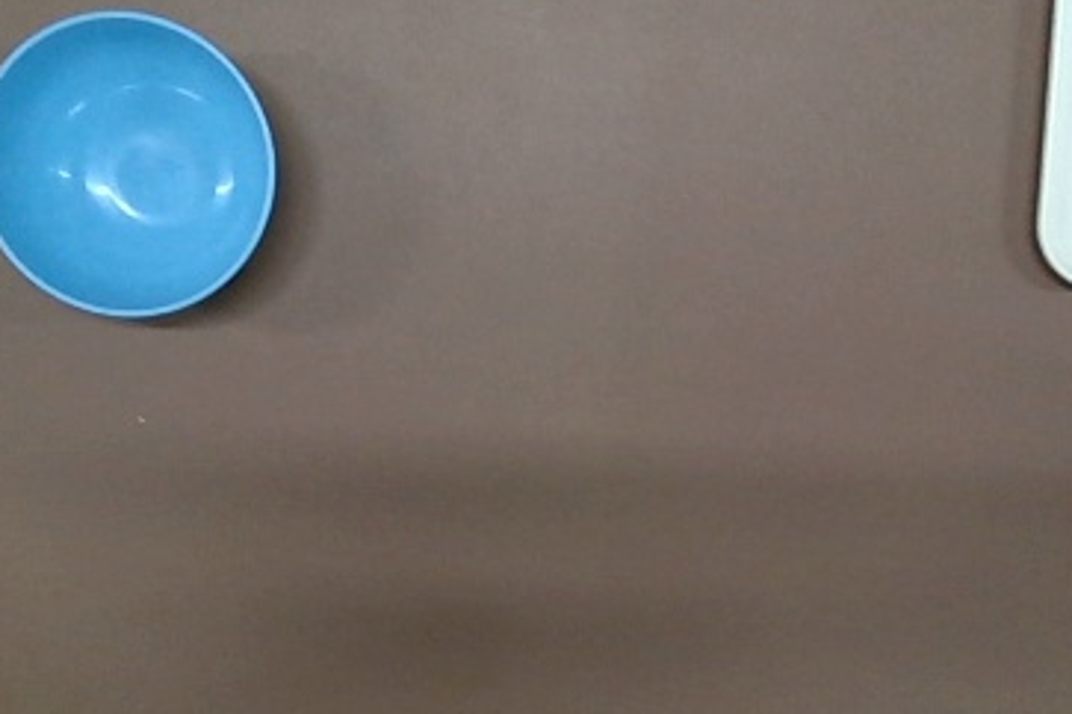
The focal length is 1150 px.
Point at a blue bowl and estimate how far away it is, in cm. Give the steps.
Pixel: (122, 166)
Edge pixels: (124, 13), (124, 317)
Span in pixels = 317 - 13 = 304 px
Actual span: about 13.5 cm
Depth = focal length * actual span / span in pixels = 1150 * 13.5 / 304 = 51.1 cm
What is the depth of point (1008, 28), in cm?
56.2
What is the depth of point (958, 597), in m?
0.60
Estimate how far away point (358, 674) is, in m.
0.60
